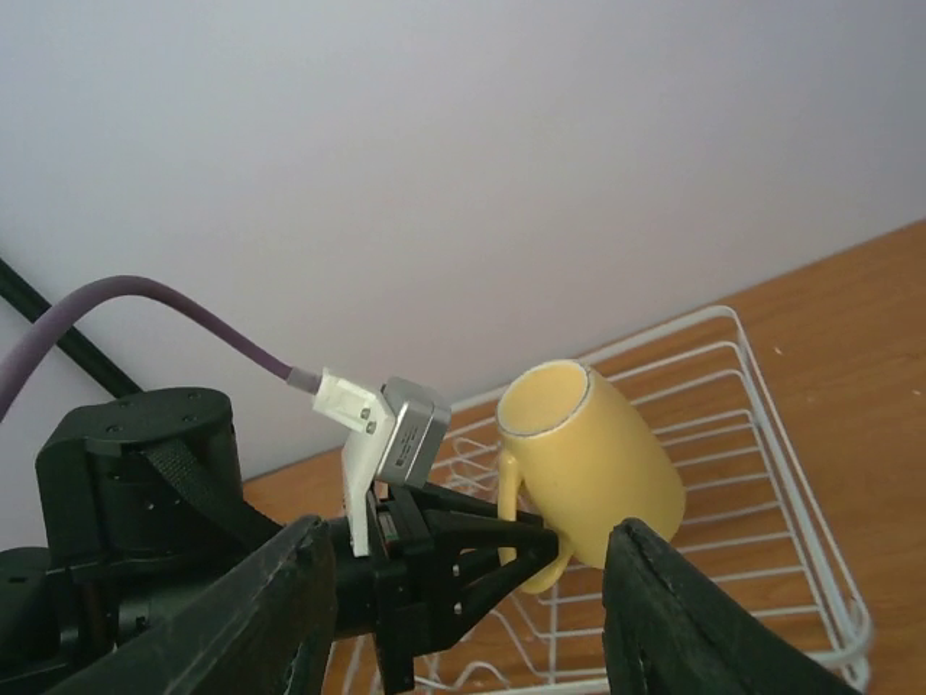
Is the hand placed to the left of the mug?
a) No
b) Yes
b
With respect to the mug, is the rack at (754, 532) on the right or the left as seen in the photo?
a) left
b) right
b
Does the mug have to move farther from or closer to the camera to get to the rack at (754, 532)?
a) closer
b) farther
b
